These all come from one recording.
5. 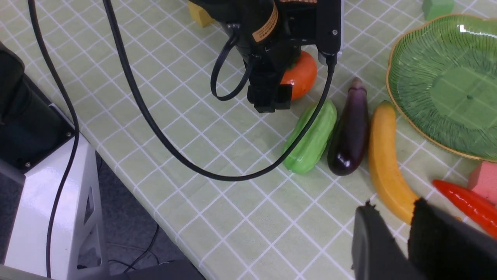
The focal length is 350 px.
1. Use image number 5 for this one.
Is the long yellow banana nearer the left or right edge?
Right
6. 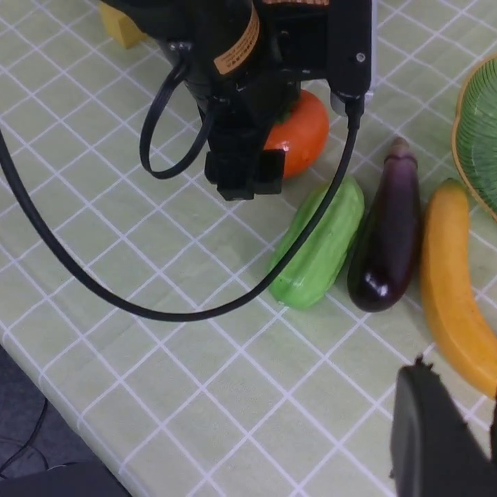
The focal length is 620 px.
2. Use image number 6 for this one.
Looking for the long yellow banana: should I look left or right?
Right
